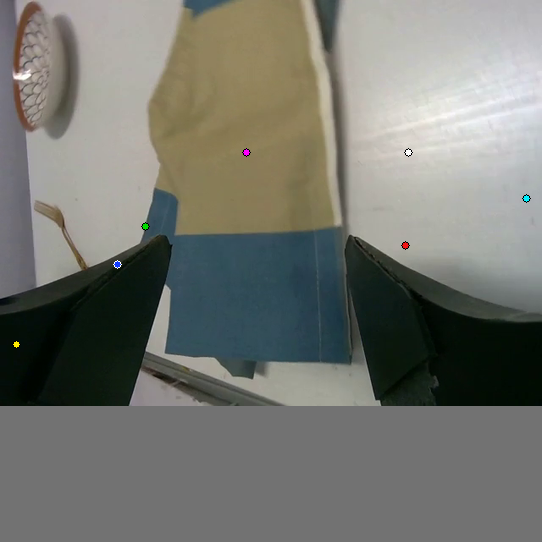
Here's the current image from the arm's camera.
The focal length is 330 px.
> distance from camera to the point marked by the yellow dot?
6.1 centimetres.
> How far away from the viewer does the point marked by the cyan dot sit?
16.7 centimetres.
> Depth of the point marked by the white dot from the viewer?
20.4 centimetres.
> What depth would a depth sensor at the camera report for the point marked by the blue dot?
10.5 centimetres.
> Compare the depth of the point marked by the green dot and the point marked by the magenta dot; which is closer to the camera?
The point marked by the magenta dot.
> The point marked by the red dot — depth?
20.7 centimetres.
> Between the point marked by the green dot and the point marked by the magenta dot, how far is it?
19.5 centimetres.
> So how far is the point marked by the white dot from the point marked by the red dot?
5.8 centimetres.
